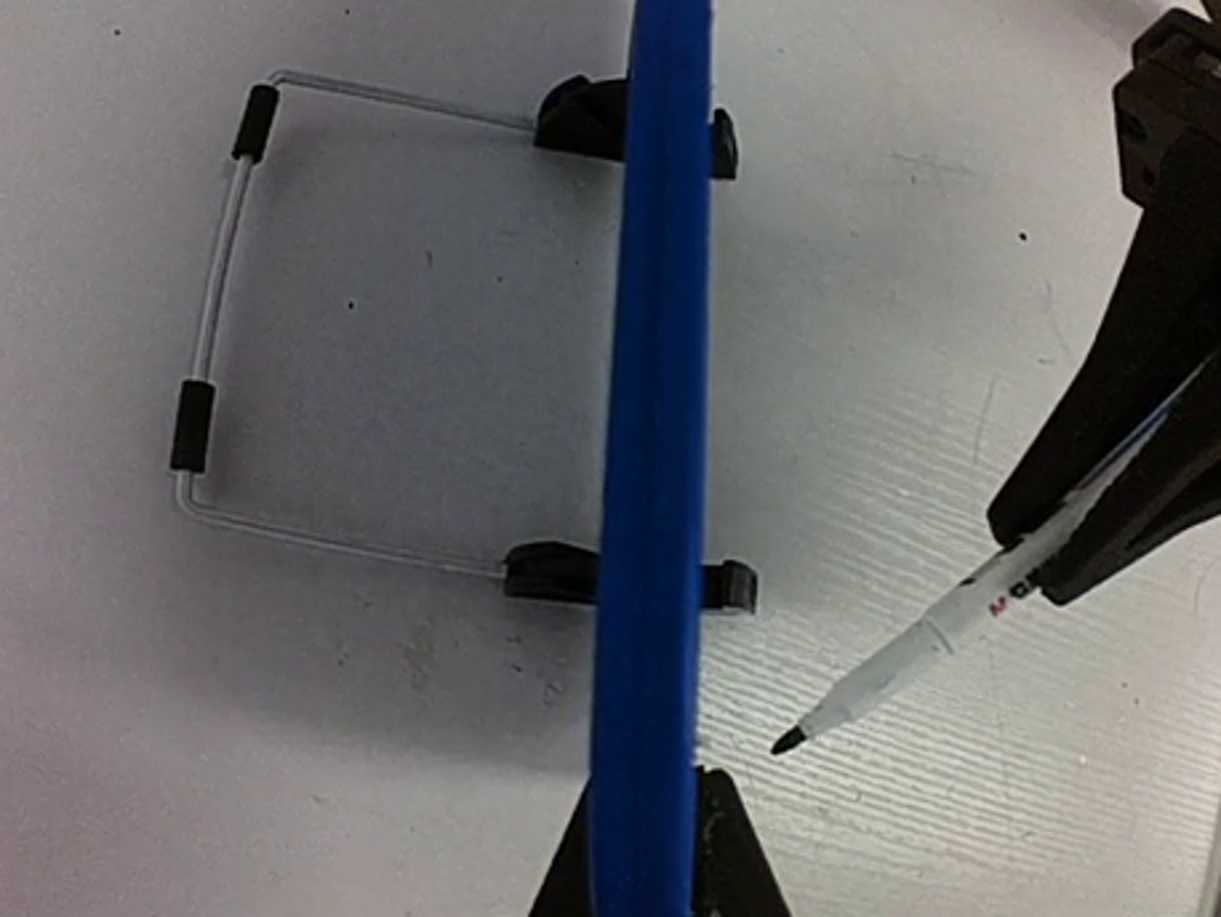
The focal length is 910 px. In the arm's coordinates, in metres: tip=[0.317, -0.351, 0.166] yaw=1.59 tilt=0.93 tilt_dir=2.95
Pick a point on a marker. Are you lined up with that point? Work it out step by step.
Marker: at (977, 603)
Going straight down, the gripper lands at: (517, 770)
Error right in the image ≈ 0.064 m
Error up in the image ≈ 0.030 m
Image right, in the arm's axes = (cos(yaw), sin(yaw)) = (cos(1.59), sin(1.59)) = (-0.019, 1.000)
Image up, in the arm's axes = (-sin(yaw), cos(yaw)) = (-1.000, -0.019)
Move = error right × image right + error up × image up = 0.064 × (-0.019, 1.000) + 0.030 × (-1.000, -0.019) = (-0.031, 0.063) m
Target = tip + move = (0.317, -0.351) + (-0.031, 0.063) = (0.286, -0.288) m
Distance to move = √((-0.031)² + 0.063²) = 0.070 m
Lined up (within 0.02 m)? 0.070 ≥ 0.02, so no
